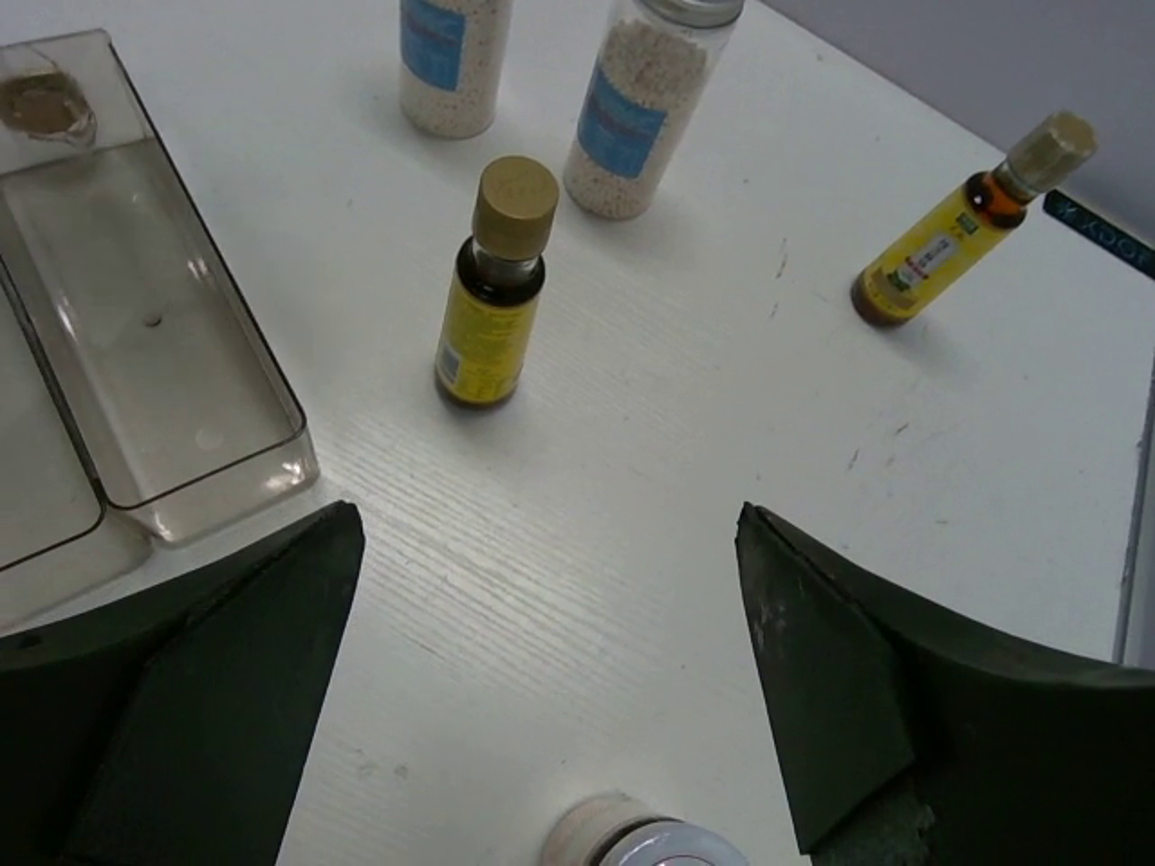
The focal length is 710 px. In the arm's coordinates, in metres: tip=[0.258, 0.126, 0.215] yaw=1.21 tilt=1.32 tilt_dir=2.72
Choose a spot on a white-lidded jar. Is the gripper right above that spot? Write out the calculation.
White-lidded jar: at (663, 46)
Going straight down, the gripper lands at: (467, 653)
Error right in the image ~ 0.062 m
Error up in the image ~ 0.258 m
Image right, in the arm's axes = (cos(yaw), sin(yaw)) = (cos(1.21), sin(1.21)) = (0.353, 0.936)
Image up, in the arm's axes = (-sin(yaw), cos(yaw)) = (-0.936, 0.353)
Move = error right * image right + error up * image up = 0.062 * (0.353, 0.936) + 0.258 * (-0.936, 0.353) = (-0.220, 0.149) m
Goal = tip + move = (0.258, 0.126) + (-0.220, 0.149) = (0.038, 0.275) m
Length of the move = sqrt((-0.220)**2 + 0.149**2) = 0.266 m
Lined up (within 0.02 m)? 0.266 >= 0.02, so no
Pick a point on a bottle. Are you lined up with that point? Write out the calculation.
Bottle: at (915, 269)
Going straight down, the gripper lands at: (467, 653)
Error right in the image ~ 0.241 m
Error up in the image ~ 0.218 m
Image right, in the arm's axes = (cos(yaw), sin(yaw)) = (cos(1.21), sin(1.21)) = (0.353, 0.936)
Image up, in the arm's axes = (-sin(yaw), cos(yaw)) = (-0.936, 0.353)
Move = error right * image right + error up * image up = 0.241 * (0.353, 0.936) + 0.218 * (-0.936, 0.353) = (-0.119, 0.303) m
Goal = tip + move = (0.258, 0.126) + (-0.119, 0.303) = (0.139, 0.429) m
Length of the move = sqrt((-0.119)**2 + 0.303**2) = 0.326 m
Lined up (within 0.02 m)? 0.326 >= 0.02, so no
